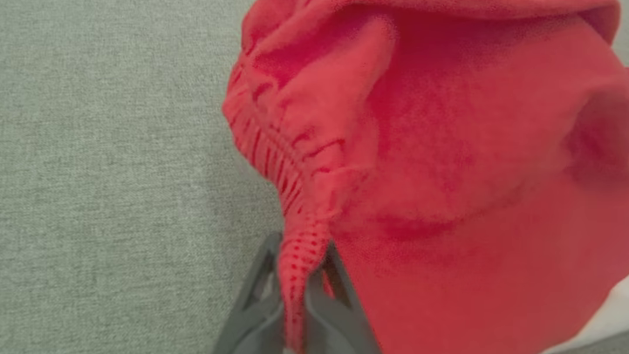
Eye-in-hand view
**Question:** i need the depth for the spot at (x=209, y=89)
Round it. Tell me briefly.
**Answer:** Roughly 23 cm.

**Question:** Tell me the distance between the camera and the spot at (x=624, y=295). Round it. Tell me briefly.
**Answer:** Somewhere near 20 cm.

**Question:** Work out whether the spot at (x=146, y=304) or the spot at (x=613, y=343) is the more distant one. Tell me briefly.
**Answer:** That would be the spot at (x=613, y=343).

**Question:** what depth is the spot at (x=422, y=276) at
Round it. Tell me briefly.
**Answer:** About 17 cm.

